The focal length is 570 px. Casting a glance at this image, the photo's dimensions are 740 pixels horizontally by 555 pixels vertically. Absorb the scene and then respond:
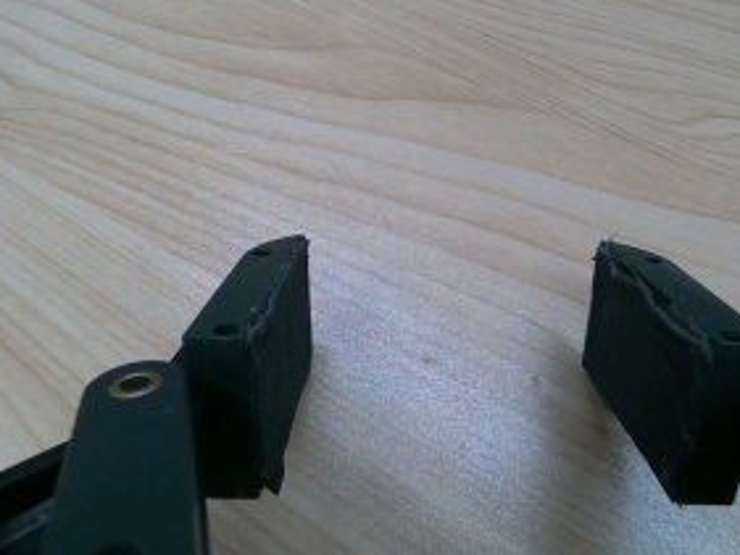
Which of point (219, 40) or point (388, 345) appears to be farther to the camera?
point (219, 40)

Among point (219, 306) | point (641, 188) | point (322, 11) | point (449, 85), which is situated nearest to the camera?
point (219, 306)

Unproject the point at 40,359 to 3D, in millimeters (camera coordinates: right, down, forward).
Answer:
(-60, 15, 109)

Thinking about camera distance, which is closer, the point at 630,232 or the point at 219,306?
the point at 219,306

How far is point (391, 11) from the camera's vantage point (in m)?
0.17

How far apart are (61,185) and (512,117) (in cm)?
11.0

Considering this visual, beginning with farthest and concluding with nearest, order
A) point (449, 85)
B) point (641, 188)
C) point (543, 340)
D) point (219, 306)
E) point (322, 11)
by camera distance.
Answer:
point (322, 11)
point (449, 85)
point (641, 188)
point (543, 340)
point (219, 306)

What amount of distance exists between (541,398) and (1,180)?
0.13 metres

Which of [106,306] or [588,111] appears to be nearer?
[106,306]

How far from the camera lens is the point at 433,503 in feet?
0.30

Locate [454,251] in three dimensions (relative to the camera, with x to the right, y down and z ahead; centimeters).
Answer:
(1.8, -0.6, 12.1)

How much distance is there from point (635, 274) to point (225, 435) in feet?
0.19

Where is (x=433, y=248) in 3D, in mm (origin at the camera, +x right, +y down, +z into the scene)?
(14, -6, 122)

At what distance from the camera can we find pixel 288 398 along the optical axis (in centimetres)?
8.2

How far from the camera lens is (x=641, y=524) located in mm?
90

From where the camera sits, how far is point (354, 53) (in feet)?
0.53

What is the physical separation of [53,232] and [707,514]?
137 millimetres

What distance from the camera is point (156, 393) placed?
66 mm

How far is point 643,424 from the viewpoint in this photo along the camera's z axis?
7.4cm

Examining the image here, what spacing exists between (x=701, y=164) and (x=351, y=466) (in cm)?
11.1

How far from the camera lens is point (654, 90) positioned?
152 mm

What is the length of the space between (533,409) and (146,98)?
4.84 inches

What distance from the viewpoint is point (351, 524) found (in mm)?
91
